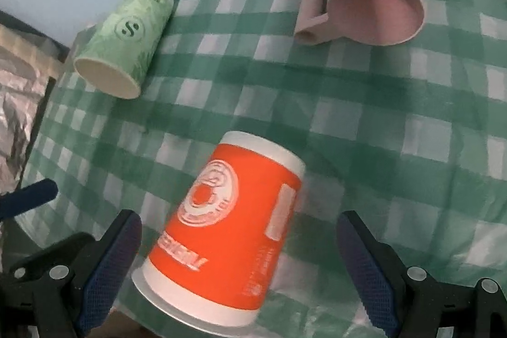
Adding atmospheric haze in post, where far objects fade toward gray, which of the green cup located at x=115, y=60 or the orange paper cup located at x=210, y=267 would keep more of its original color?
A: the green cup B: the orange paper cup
B: the orange paper cup
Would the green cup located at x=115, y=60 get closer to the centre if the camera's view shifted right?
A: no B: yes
A: no
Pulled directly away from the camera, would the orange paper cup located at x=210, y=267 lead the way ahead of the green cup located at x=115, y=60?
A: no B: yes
A: no
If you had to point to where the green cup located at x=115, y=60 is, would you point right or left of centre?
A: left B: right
A: left
